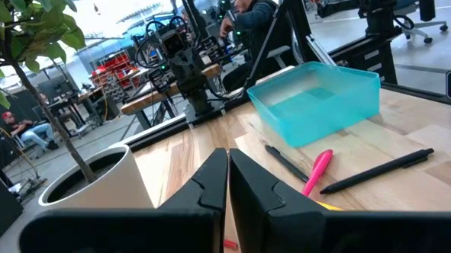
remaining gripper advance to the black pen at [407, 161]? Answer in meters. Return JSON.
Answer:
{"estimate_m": 0.170}
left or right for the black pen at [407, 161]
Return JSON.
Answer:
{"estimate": "right"}
